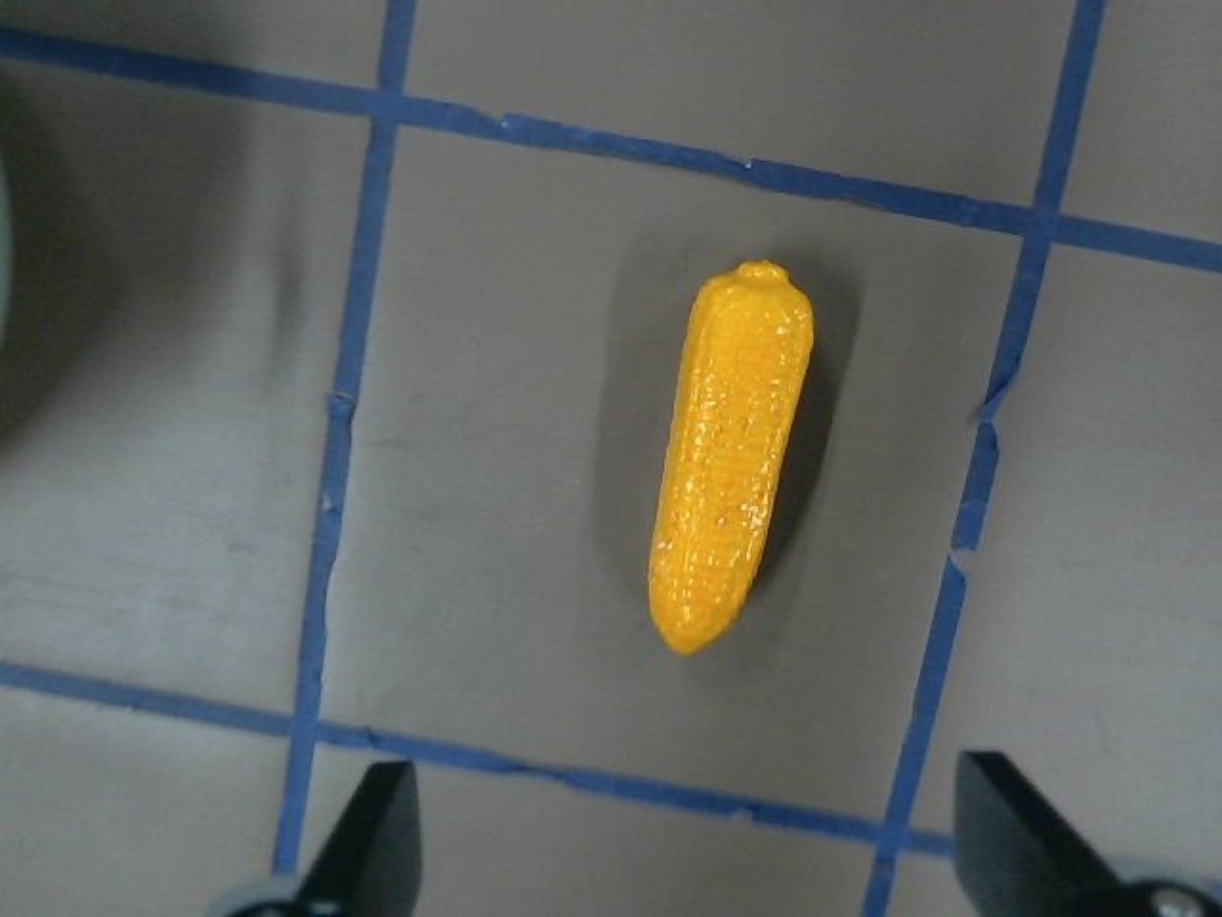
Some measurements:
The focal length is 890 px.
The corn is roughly 4 cm across.
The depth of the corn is 28 cm.
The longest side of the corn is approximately 14 cm.
